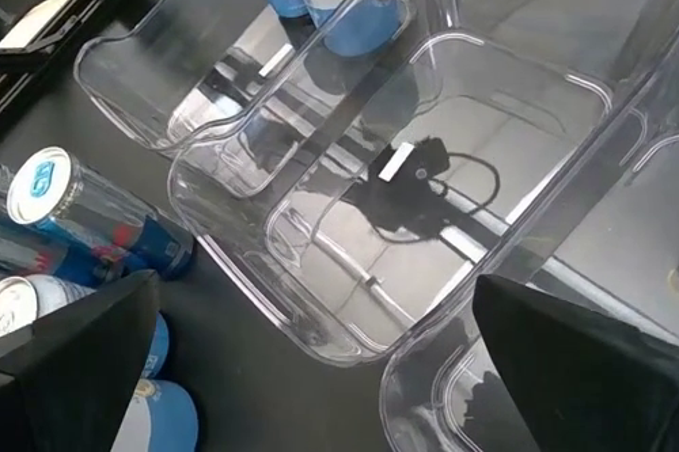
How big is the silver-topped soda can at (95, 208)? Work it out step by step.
Real span ≈ 14.0 cm
Endpoints: (16, 175), (193, 249)
Apparent span = √((193 - 16)² + (249 - 175)²) = 192 px
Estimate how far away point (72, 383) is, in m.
0.070
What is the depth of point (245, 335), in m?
0.327
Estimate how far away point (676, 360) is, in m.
0.063
